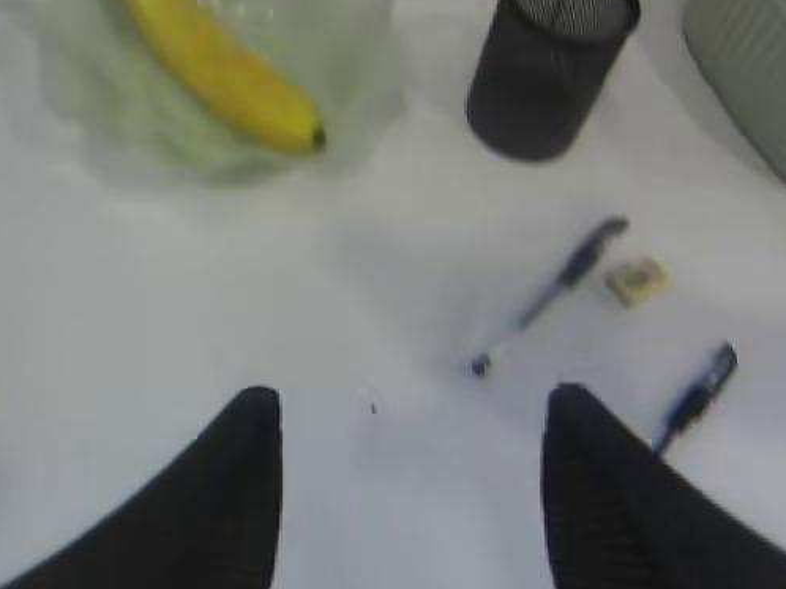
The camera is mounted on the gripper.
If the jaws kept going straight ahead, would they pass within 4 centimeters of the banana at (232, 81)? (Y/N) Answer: N.
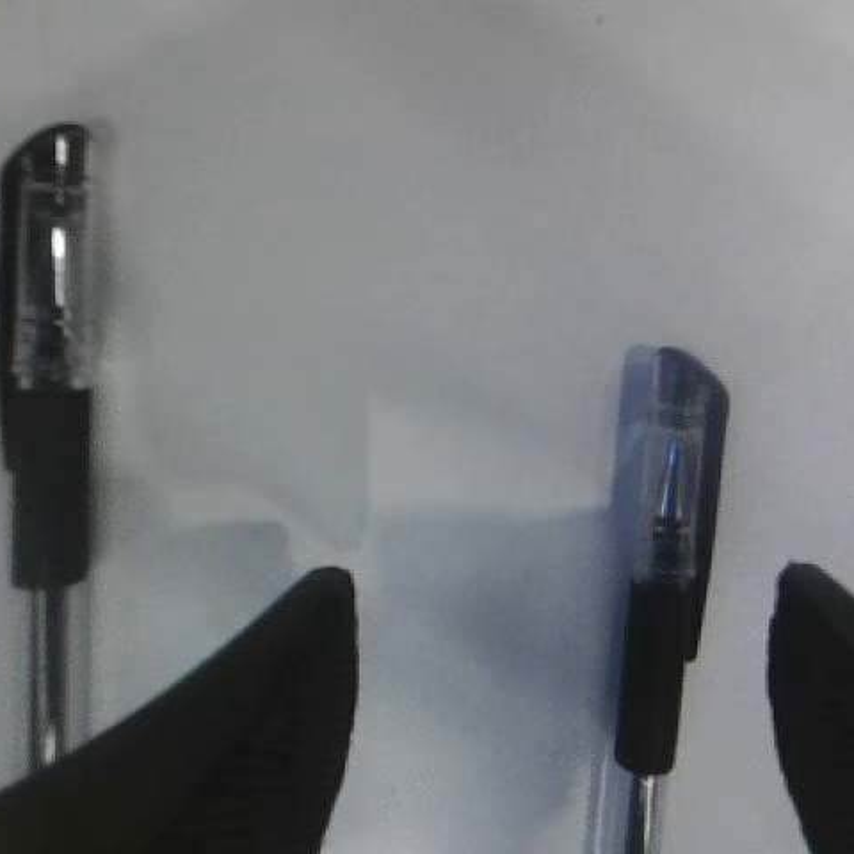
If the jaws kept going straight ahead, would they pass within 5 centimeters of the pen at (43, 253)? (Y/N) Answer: N.
